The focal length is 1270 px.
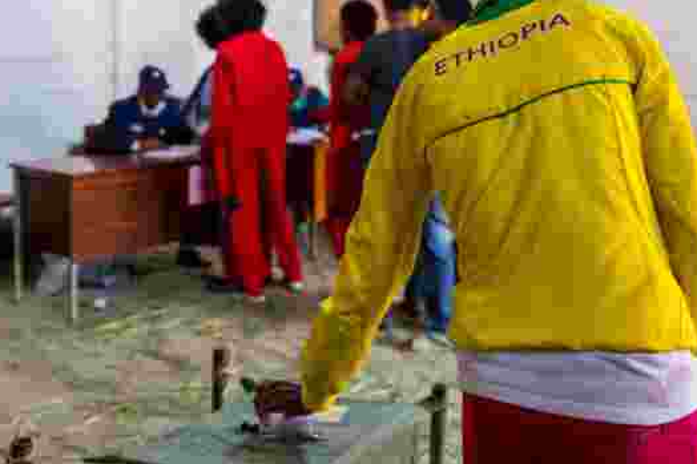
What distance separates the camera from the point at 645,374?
170cm

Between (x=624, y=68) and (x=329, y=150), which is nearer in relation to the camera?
(x=624, y=68)

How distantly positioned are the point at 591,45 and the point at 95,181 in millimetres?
4393

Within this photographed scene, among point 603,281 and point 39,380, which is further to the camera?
point 39,380

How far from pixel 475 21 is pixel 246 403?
91cm

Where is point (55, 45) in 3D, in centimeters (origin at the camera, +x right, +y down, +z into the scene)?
(-173, -110, 765)

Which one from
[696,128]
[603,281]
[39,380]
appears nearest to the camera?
[603,281]

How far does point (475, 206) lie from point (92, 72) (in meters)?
6.45

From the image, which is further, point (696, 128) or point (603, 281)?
point (696, 128)

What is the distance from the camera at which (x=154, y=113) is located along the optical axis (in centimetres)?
727

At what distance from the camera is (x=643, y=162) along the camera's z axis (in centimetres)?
176

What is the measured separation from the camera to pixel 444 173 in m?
1.82

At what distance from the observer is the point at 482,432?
6.07 ft

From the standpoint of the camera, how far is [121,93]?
26.6 ft

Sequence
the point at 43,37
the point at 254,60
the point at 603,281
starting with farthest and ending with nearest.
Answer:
the point at 43,37 > the point at 254,60 > the point at 603,281

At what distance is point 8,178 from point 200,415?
11.1 ft

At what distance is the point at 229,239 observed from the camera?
21.0ft

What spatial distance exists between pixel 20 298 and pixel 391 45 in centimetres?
229

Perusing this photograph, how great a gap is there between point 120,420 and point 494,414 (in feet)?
9.77

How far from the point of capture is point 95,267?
22.1 ft

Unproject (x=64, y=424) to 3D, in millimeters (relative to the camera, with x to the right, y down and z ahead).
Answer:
(-1002, 683, 4531)

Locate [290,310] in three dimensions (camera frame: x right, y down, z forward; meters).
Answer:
(-0.28, 0.39, 6.27)

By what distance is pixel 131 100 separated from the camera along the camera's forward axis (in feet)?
24.0
